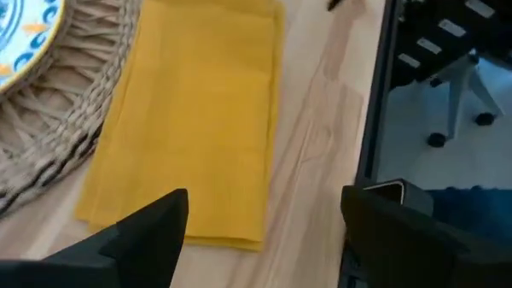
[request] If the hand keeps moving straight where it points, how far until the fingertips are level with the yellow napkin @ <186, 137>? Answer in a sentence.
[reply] The gripper's remaining advance to be level with the yellow napkin @ <186, 137> is 9.1 centimetres.
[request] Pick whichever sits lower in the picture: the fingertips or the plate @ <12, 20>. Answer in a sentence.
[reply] The fingertips are lower in the picture.
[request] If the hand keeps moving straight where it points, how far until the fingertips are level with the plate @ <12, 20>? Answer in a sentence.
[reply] The gripper's remaining advance to be level with the plate @ <12, 20> is 10.4 centimetres.
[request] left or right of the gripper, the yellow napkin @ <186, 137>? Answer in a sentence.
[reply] Horizontally, the yellow napkin @ <186, 137> is offset from the gripper to the left.
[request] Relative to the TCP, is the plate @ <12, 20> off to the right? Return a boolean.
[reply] false
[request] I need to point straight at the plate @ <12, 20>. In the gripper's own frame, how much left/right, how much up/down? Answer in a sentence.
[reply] The in-plane displacement from the gripper axis to the plate @ <12, 20> amounts to 16.3 centimetres left and 7.5 centimetres up.
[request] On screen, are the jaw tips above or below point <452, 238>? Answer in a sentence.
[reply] The jaw tips appear above point <452, 238> in the image.
